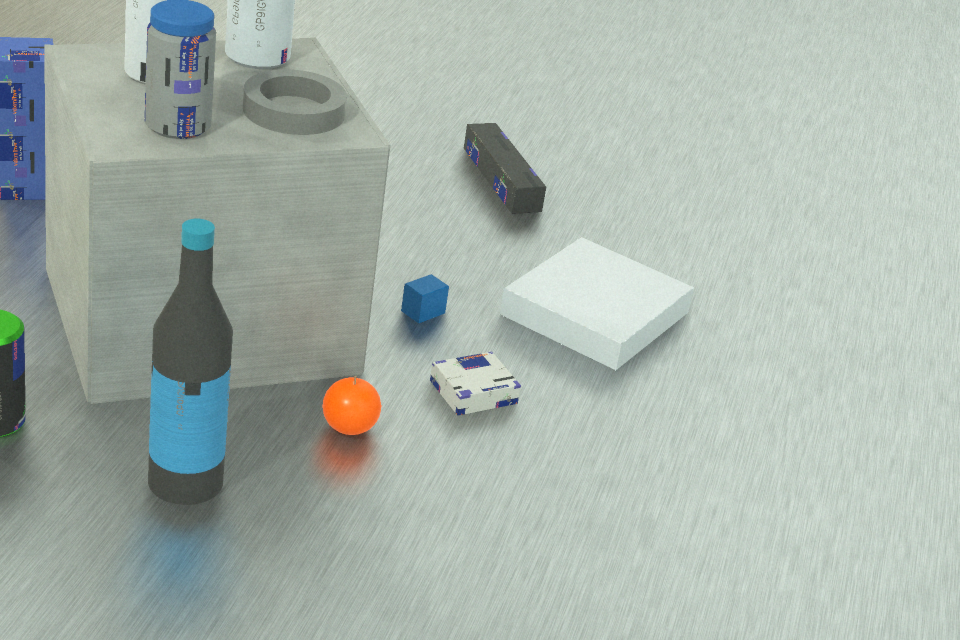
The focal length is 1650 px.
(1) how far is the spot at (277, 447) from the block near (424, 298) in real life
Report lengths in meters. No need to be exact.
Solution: 0.3 m
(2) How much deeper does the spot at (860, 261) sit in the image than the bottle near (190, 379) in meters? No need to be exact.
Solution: 0.7 m
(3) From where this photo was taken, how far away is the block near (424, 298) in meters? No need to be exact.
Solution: 2.0 m
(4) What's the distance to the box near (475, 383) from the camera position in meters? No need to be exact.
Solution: 1.9 m
